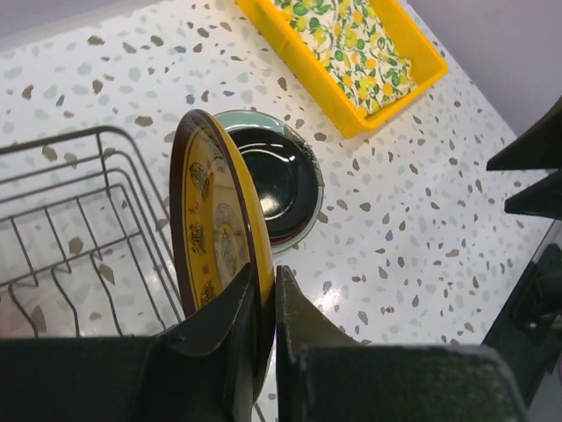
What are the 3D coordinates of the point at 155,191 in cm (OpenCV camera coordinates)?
(-15.9, -2.7, 41.4)

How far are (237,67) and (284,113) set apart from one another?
9.9 cm

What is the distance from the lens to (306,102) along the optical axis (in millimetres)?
538

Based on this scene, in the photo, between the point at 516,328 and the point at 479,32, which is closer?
the point at 516,328

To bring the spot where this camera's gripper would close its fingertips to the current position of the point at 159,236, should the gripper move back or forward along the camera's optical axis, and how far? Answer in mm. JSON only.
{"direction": "forward", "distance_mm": 255}

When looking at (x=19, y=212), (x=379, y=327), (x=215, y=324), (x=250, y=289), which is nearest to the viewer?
(x=215, y=324)

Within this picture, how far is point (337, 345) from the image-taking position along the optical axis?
0.232ft

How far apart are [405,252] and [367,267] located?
0.074m

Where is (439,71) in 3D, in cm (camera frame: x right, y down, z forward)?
(26.5, -24.6, 58.8)

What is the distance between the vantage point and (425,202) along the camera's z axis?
56.6 cm

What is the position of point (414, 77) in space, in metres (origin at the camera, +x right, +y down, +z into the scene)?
(0.235, -0.251, 0.628)

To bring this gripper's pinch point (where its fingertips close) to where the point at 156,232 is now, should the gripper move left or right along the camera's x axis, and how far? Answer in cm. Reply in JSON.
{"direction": "left", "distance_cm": 14.5}

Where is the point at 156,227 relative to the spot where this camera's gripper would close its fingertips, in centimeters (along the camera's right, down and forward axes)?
(-14.6, -0.8, 25.6)

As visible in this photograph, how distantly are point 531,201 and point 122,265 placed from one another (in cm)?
41.0

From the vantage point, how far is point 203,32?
0.508 m

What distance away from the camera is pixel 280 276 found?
122 mm

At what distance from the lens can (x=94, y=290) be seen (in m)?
0.364

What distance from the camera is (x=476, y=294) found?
0.548 meters

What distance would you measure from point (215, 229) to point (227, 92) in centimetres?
34.6

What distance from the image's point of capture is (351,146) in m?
0.545

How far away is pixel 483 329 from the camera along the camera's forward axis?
1.749 feet

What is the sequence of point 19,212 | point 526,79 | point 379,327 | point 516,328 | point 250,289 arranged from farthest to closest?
1. point 526,79
2. point 516,328
3. point 379,327
4. point 19,212
5. point 250,289

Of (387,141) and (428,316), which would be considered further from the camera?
(387,141)

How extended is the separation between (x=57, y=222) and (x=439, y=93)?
66.5cm

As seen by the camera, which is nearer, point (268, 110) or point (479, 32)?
point (268, 110)

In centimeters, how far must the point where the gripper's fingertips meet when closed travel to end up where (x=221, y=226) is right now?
5.6

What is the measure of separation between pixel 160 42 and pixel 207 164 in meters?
0.382
